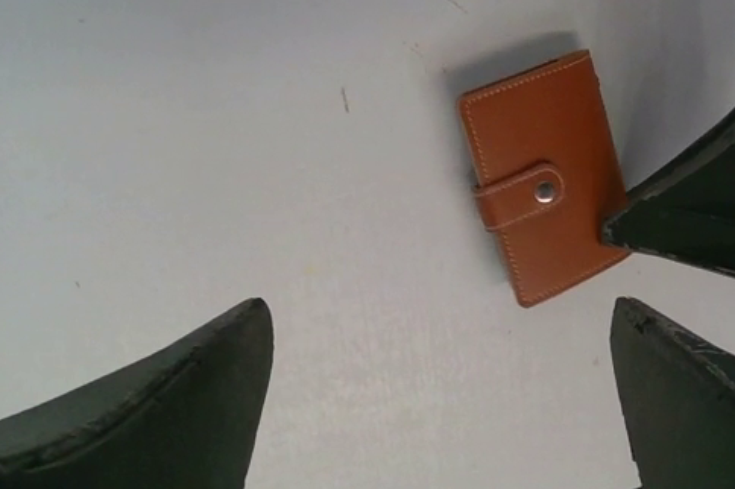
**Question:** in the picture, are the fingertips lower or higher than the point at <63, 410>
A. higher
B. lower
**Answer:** A

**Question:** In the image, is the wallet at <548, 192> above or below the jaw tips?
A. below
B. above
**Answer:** B

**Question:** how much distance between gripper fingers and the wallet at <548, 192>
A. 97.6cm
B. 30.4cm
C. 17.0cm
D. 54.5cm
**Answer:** C

